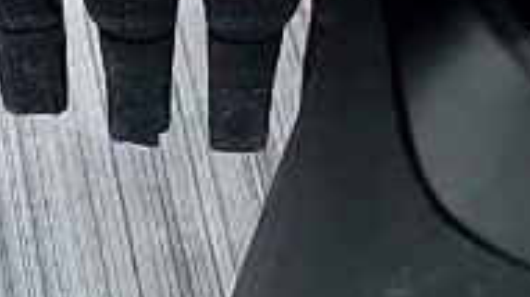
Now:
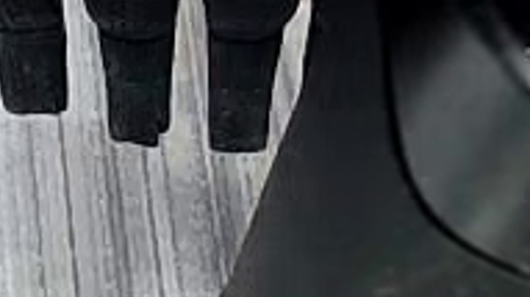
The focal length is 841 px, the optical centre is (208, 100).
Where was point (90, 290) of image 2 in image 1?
out of view
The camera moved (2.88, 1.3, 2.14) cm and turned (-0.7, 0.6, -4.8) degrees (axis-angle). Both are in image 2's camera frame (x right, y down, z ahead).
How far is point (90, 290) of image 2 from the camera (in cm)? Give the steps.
Same point in image 1: out of view, so can't triangulate
Depth ~ 58.6 cm
